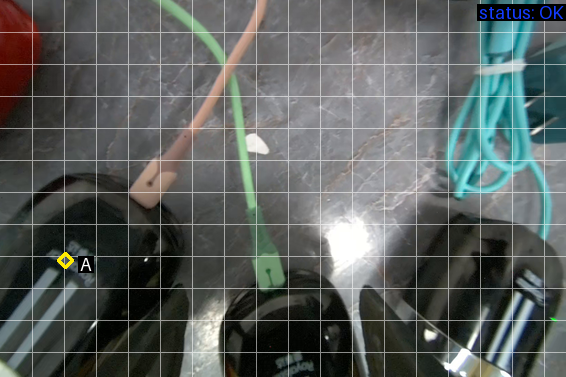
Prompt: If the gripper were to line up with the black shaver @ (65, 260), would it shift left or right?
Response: Left

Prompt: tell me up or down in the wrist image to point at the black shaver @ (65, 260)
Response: Up

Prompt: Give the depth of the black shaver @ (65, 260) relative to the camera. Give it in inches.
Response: 2.8 inches

